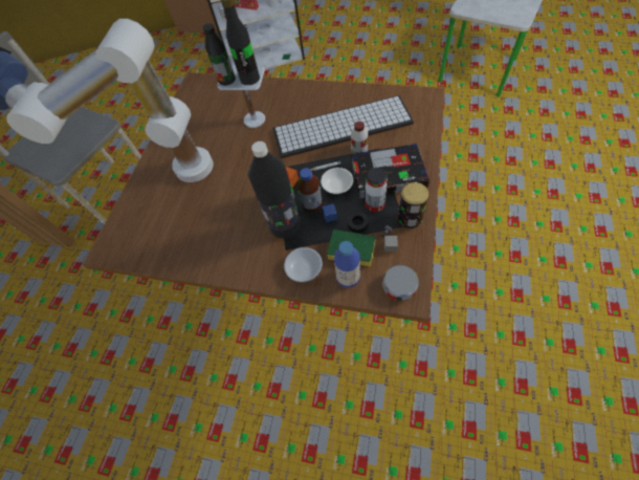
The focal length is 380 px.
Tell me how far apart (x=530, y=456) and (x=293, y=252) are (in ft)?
4.205

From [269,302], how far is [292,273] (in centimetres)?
93.8

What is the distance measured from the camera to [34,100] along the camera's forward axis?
0.843 metres

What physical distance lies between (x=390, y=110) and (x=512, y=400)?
126.6cm

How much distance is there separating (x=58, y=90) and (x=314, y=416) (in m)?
1.427

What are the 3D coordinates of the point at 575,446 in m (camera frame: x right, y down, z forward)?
(0.991, 0.800, 1.472)

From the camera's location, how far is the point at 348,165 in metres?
1.162

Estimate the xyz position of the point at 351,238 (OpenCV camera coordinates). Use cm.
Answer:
(8.3, -0.4, 99.9)

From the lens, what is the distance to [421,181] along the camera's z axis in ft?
3.493

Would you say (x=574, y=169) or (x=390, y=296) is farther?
(x=574, y=169)

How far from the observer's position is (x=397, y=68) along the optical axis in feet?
8.677

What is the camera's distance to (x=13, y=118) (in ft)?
2.742

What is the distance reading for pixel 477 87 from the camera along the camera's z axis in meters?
2.483

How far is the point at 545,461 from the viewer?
145.9 cm

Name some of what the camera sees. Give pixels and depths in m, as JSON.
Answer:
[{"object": "sponge", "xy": [358, 242], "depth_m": 0.991}, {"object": "bottle", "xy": [358, 137], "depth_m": 1.112}, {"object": "box", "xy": [396, 166], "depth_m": 1.099}]

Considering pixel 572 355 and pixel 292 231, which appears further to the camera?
pixel 572 355

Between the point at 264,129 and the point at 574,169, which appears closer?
the point at 264,129

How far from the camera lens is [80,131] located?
194.3 centimetres
